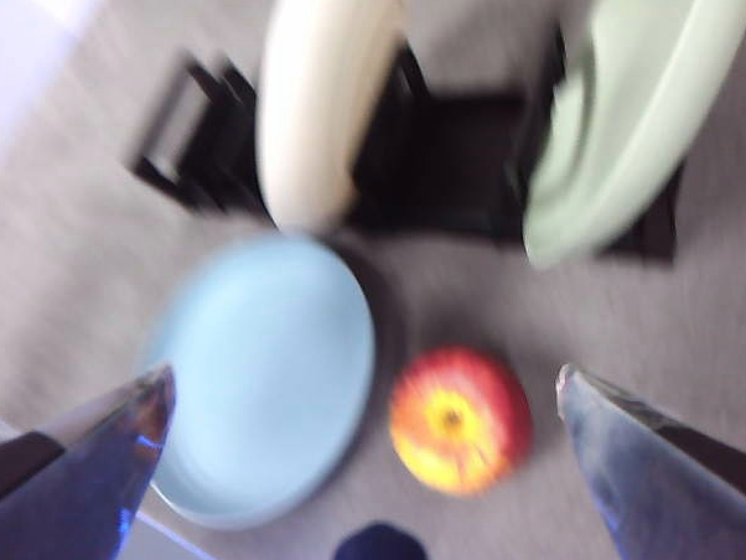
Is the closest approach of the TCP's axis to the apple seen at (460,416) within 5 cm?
no

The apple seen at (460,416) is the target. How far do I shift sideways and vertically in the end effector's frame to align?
right 4.3 cm and down 9.0 cm

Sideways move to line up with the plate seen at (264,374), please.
left 7.7 cm

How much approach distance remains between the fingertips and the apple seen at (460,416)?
11.1 cm

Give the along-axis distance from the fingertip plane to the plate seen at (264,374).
23.7 cm

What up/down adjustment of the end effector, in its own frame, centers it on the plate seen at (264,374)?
down 14.3 cm

